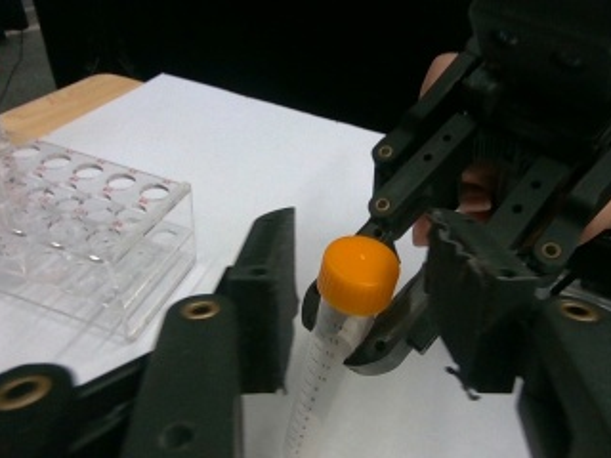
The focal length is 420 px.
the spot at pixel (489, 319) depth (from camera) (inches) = 2.7
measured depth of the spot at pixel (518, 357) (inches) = 2.8
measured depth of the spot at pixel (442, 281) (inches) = 3.4
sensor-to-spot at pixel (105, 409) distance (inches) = 2.6
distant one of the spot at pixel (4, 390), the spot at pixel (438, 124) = spot at pixel (438, 124)
